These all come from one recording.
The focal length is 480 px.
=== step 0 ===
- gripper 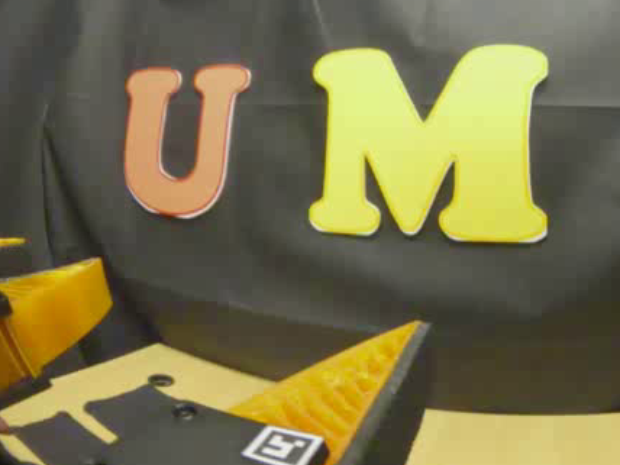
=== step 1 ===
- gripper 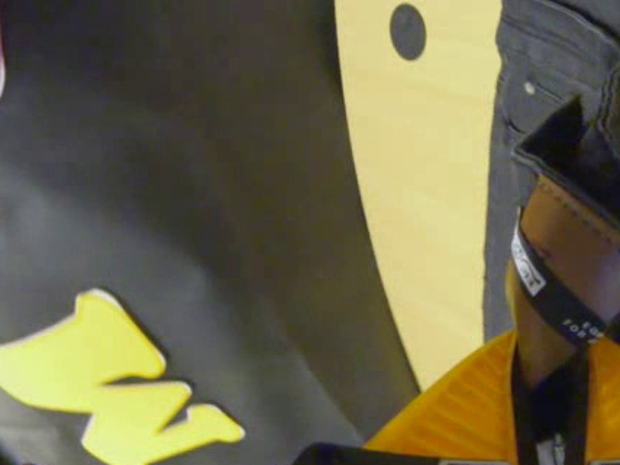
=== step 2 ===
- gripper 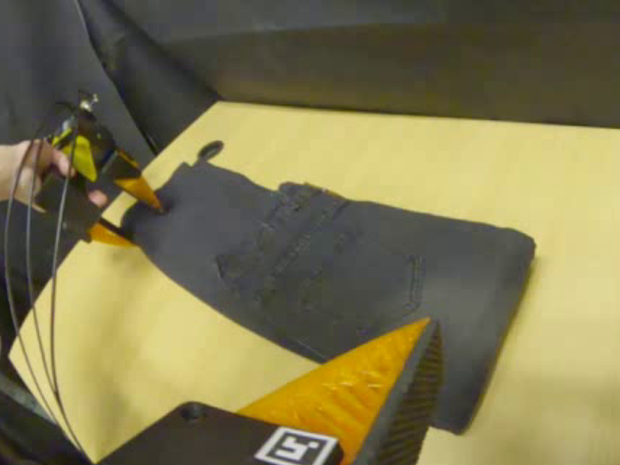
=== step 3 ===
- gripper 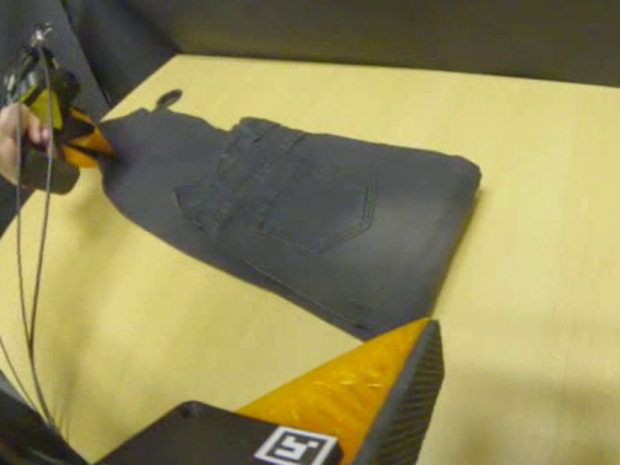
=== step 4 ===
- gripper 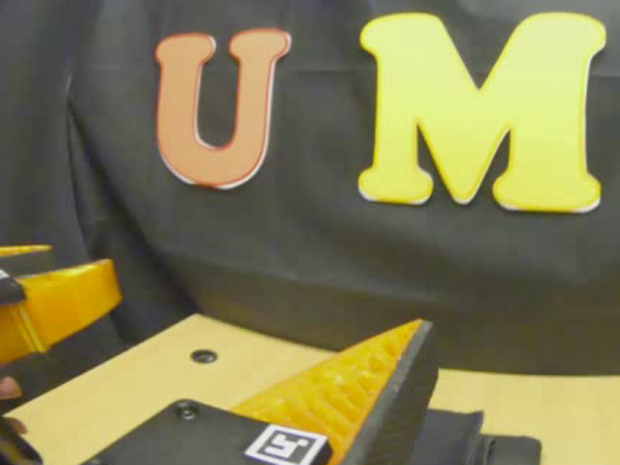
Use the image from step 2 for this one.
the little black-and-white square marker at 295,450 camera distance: 4 inches
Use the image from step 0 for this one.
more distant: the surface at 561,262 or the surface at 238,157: the surface at 238,157
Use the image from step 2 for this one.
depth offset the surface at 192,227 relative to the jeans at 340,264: 8 inches
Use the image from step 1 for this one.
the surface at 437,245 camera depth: 18 inches
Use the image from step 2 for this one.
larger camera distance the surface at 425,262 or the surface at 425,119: the surface at 425,119
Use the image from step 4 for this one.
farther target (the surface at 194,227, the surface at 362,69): the surface at 194,227
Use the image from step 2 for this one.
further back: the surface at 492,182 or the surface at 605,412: the surface at 492,182
